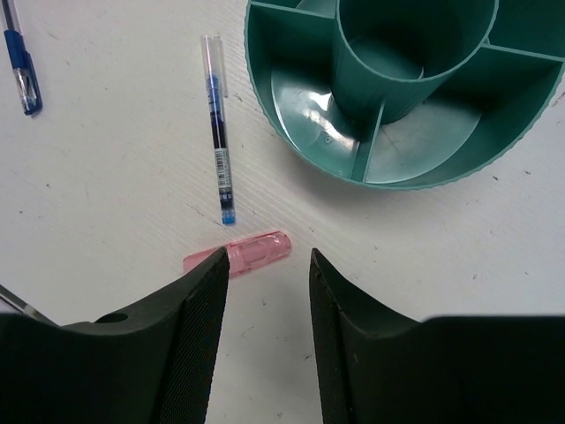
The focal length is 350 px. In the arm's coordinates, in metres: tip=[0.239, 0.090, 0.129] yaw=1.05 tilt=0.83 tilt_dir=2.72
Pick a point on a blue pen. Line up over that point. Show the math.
Blue pen: pixel (213, 52)
Spot straight below the gripper: (292, 229)
Offset right in the image ≈ -0.060 m
Offset up in the image ≈ 0.135 m
Image right, in the arm's axes = (cos(yaw), sin(yaw)) = (cos(1.05), sin(1.05)) = (0.498, 0.867)
Image up, in the arm's axes = (-sin(yaw), cos(yaw)) = (-0.867, 0.498)
Move = offset right × image right + offset up × image up = -0.060 × (0.498, 0.867) + 0.135 × (-0.867, 0.498) = (-0.147, 0.015) m
Goal = tip + move = (0.239, 0.090) + (-0.147, 0.015) = (0.092, 0.105) m
Length of the move = √((-0.147)² + 0.015²) = 0.148 m
Lined up to begin with (within 0.02 m)? 0.148 ≥ 0.02, so no
